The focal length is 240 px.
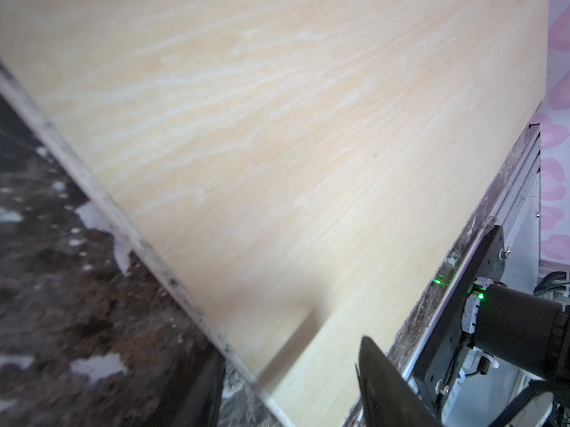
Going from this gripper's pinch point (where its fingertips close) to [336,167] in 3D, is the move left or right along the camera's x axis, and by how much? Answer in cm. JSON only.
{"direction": "right", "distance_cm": 1.9}

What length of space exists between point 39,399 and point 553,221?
68.3 cm

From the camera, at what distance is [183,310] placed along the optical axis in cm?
8.8

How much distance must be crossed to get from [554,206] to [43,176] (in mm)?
660

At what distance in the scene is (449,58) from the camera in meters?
0.147

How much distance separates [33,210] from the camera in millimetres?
64

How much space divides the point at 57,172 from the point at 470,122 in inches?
9.73

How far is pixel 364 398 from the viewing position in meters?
0.087

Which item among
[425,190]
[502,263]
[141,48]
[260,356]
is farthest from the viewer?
[502,263]

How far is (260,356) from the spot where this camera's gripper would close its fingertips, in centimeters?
1.6

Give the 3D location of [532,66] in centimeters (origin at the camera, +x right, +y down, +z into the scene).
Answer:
(28.5, -15.8, 26.7)

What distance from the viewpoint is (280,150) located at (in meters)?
0.084

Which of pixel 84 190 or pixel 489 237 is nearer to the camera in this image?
pixel 84 190

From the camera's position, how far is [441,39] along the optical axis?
138 mm

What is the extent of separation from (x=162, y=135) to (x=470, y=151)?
0.761ft

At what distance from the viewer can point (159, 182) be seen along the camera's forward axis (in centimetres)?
7.2

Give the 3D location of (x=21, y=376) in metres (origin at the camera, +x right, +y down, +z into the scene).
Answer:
(-0.072, 0.042, 0.067)

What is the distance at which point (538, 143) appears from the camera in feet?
1.224

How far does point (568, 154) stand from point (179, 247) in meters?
0.579

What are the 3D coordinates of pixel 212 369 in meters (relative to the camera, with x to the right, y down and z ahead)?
(-0.022, 0.045, 0.074)

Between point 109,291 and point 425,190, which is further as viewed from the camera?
point 425,190

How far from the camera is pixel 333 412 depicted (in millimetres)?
137

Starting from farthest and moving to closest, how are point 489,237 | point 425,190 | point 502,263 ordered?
point 502,263, point 489,237, point 425,190

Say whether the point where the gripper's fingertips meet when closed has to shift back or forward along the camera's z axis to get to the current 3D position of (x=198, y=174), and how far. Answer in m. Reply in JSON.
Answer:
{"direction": "back", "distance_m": 0.021}

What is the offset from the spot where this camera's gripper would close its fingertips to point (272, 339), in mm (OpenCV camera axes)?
(-8, 1, 9)

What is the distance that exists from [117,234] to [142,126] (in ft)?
0.103

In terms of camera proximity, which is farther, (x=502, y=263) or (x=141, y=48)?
(x=502, y=263)
